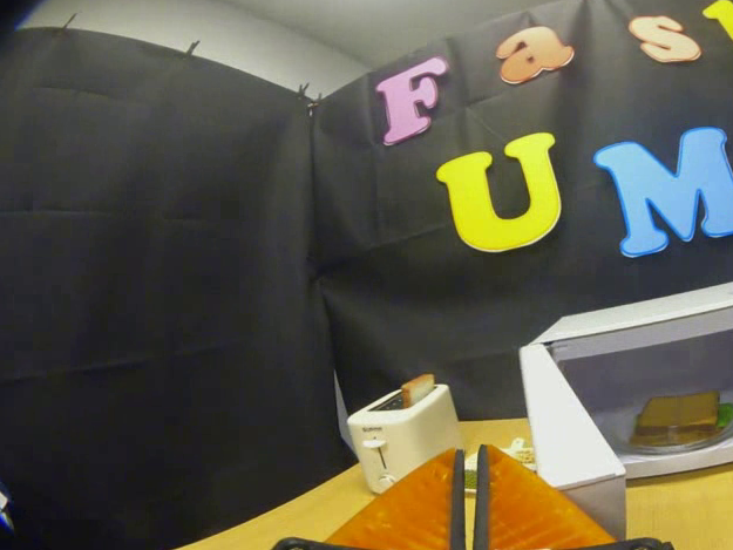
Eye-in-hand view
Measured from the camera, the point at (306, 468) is 0.938 metres away.
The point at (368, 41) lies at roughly 2.123 metres from the camera.
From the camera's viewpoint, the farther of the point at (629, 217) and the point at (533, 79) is the point at (533, 79).
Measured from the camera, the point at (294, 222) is 1.177 metres away.
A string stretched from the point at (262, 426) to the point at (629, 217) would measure 1.058 metres.
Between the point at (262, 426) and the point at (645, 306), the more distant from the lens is the point at (262, 426).
